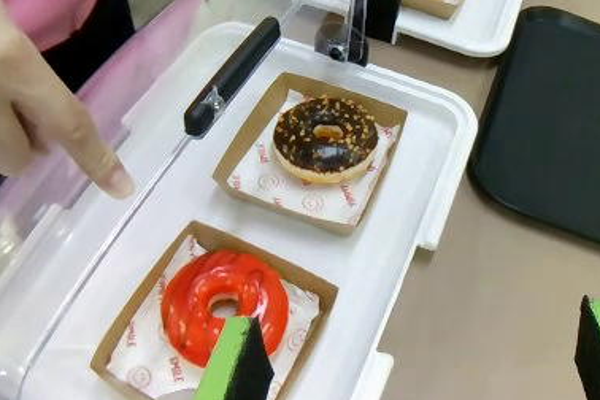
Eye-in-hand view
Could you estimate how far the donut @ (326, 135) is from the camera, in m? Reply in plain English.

The donut @ (326, 135) lies at roughly 0.513 m from the camera.

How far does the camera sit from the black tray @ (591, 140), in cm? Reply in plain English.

The black tray @ (591, 140) appears at a camera distance of 59.4 cm.

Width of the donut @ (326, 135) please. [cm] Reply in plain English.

The span of the donut @ (326, 135) from edge to edge is 9.2 cm.

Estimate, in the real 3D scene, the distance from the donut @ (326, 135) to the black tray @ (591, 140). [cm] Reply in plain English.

Measured in 3D, the distance from the donut @ (326, 135) to the black tray @ (591, 140) is 28.9 cm.

